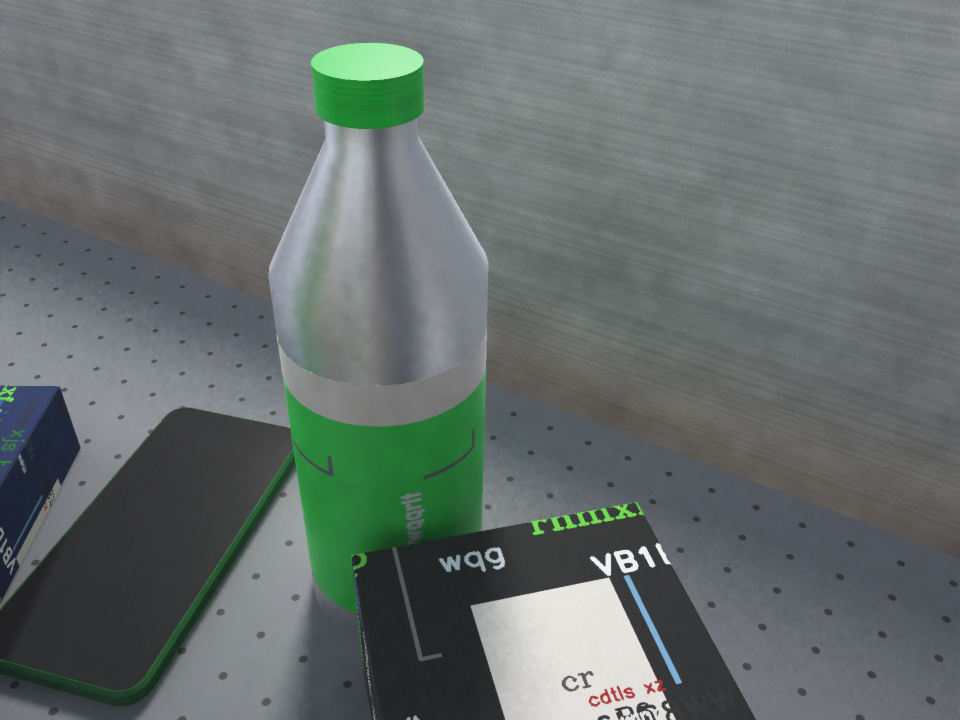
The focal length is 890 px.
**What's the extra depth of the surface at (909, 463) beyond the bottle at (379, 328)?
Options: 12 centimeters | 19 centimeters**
19 centimeters

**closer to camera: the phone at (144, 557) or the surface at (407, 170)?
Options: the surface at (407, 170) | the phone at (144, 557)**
the surface at (407, 170)

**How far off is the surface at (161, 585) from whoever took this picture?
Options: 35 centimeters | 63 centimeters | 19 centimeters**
35 centimeters

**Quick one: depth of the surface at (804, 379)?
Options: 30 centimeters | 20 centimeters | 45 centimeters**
45 centimeters

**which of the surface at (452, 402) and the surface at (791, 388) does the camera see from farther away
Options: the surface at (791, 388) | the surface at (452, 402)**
the surface at (791, 388)

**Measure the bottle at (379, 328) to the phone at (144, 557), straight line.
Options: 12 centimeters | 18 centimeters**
18 centimeters

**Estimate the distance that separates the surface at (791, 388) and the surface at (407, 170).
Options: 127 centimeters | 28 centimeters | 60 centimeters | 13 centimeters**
28 centimeters

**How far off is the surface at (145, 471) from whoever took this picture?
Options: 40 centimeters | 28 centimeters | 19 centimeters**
40 centimeters

